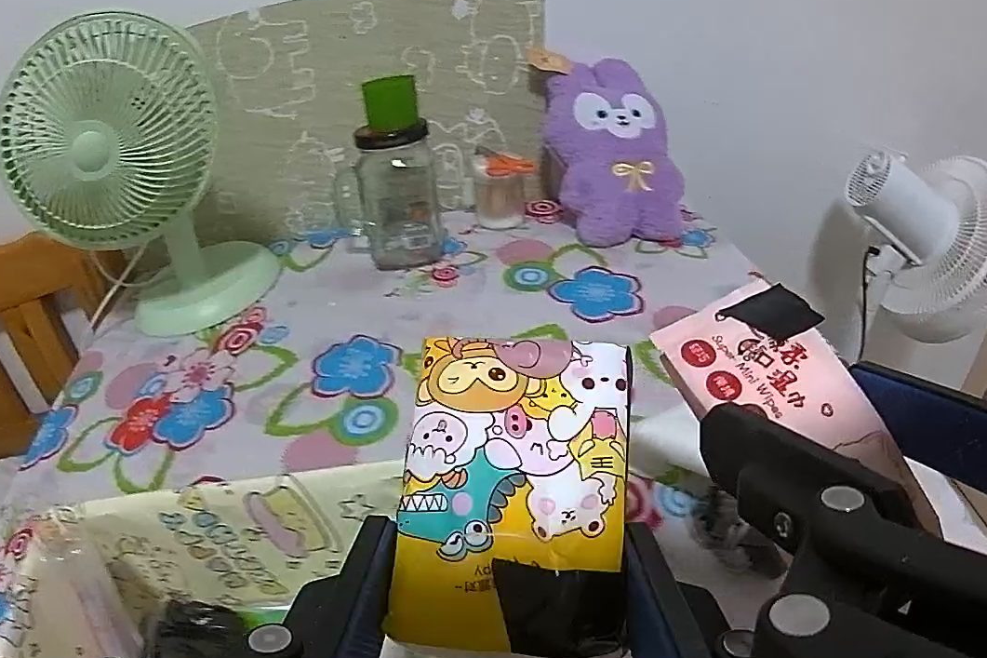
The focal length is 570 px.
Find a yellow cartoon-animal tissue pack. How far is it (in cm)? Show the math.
Pixel: (513, 474)
Edge pixels: (401, 491), (624, 503)
Span in pixels = sqrt((624 - 401)^2 + (503 - 491)^2) = 223 px
Real span: about 4.6 cm
Distance = focal length * real span / span in pixels = 570 * 4.6 / 223 = 11.8 cm
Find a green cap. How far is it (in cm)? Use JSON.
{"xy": [390, 100], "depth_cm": 47.2}
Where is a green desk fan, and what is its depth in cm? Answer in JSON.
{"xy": [105, 121], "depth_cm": 33.0}
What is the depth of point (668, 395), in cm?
39.7
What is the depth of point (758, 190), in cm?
73.5
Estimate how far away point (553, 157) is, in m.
0.601
